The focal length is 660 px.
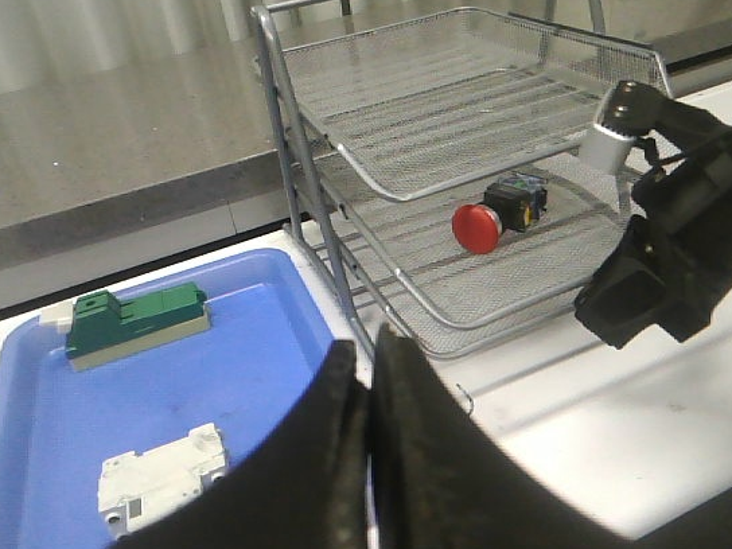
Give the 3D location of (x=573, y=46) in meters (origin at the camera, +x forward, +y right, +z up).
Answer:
(0.581, 0.186, 0.204)

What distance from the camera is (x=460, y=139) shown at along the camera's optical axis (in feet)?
1.662

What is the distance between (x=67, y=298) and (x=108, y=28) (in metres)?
0.669

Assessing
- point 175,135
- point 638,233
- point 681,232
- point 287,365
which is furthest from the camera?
point 175,135

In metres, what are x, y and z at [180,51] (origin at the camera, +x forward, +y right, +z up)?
(1.227, -0.347, 0.418)

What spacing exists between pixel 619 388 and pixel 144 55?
1071 mm

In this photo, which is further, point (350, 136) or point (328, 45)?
point (328, 45)

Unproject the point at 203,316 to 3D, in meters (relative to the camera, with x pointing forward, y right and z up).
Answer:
(0.602, -0.146, -0.038)

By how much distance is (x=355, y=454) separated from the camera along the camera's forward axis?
89mm

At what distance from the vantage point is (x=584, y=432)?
44.1cm

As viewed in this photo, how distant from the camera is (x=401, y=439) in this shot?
85mm

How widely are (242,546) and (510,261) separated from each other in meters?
0.553

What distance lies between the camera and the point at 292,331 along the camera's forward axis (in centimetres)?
58.1

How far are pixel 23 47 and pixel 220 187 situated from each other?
67.9 cm

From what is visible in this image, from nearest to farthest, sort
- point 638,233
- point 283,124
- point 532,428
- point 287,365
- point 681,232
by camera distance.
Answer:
point 681,232 → point 638,233 → point 532,428 → point 287,365 → point 283,124

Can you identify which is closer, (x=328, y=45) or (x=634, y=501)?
(x=634, y=501)

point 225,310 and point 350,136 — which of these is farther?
point 225,310

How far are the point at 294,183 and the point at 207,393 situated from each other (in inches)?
8.82

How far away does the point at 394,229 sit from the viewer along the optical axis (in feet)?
2.235

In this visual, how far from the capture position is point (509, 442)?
447 millimetres

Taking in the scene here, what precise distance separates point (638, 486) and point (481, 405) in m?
0.116

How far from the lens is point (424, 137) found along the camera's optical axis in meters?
0.520

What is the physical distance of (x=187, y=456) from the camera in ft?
1.414
